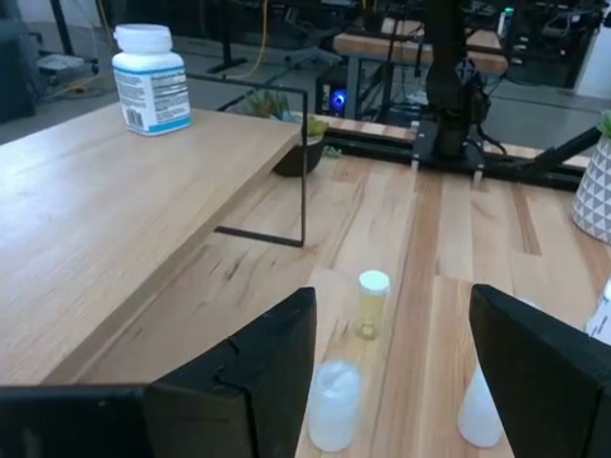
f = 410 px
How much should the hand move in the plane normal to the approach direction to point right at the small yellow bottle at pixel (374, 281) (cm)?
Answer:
0.6 cm to the right, 10.3 cm down
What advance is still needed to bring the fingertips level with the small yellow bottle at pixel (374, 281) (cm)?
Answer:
22.0 cm
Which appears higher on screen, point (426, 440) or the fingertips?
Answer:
the fingertips
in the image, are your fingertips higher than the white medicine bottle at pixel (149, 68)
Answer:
no
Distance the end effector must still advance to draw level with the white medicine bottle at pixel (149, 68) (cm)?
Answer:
25.5 cm
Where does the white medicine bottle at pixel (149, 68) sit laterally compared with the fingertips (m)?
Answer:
0.175 m to the left
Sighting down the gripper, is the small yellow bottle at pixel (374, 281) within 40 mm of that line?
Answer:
no
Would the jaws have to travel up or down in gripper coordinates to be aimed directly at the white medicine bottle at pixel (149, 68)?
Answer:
up
